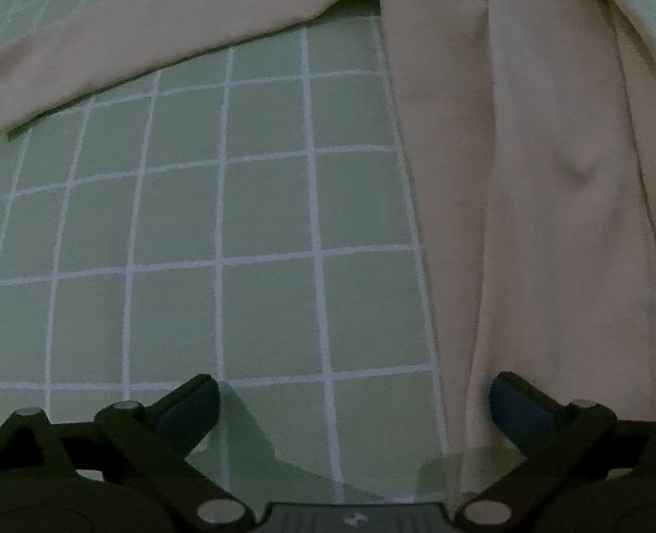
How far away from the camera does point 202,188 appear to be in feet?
0.654

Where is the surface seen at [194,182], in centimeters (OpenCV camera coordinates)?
(-6.2, -3.9, 20.1)

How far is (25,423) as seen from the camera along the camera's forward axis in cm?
7.7

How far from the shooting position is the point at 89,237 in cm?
19.0

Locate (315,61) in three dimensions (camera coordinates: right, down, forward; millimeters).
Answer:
(-8, -111, 227)

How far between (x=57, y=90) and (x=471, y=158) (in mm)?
238

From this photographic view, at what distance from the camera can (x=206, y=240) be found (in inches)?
7.46

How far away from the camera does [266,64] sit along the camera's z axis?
0.747ft

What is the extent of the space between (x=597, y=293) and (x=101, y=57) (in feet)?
0.967

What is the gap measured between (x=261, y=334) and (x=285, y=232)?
0.045 meters

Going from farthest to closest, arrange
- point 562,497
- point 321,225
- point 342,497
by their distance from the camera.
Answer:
1. point 321,225
2. point 342,497
3. point 562,497

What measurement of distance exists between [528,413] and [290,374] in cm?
9.0

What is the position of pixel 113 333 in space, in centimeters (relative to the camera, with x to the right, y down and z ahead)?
(-9.1, 2.8, 17.4)

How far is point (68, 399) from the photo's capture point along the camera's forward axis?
164 millimetres

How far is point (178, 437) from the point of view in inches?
4.32

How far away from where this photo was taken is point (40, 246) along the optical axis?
0.620 ft

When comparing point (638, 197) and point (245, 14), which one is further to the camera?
point (245, 14)

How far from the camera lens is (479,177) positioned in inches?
7.37

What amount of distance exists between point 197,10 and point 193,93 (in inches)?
2.77

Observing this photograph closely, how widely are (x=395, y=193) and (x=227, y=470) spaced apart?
5.30 inches

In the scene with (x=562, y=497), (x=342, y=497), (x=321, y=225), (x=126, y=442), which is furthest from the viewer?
(x=321, y=225)

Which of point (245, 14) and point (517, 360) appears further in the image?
point (245, 14)

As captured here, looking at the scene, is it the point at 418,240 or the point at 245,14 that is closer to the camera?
the point at 418,240
